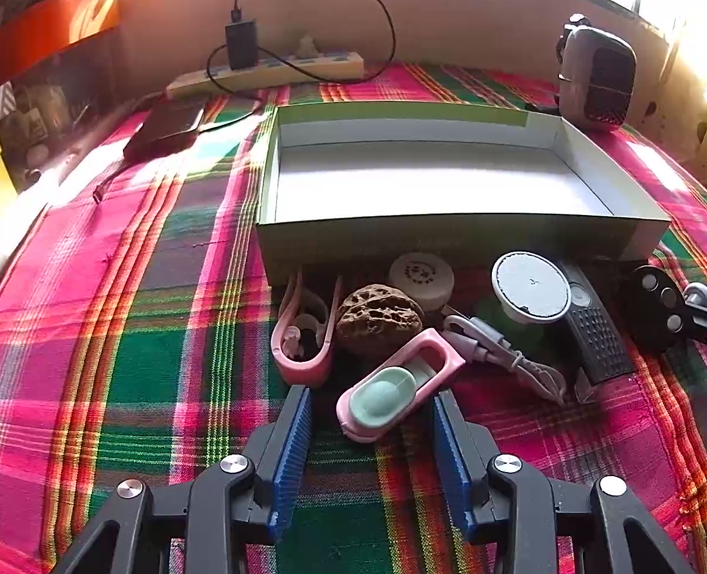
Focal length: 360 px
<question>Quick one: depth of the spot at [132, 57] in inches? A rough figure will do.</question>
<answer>16</answer>
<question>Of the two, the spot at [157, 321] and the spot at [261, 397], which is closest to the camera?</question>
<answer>spot at [261, 397]</answer>
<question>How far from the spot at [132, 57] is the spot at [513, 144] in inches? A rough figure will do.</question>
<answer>23</answer>
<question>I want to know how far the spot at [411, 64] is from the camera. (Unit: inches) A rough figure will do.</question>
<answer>19</answer>
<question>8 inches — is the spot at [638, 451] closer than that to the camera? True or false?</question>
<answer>True</answer>
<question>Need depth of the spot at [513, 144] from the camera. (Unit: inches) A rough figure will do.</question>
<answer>11</answer>
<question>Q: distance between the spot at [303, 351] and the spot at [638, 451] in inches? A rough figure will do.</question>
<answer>6</answer>
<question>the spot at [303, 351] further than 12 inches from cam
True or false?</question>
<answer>False</answer>
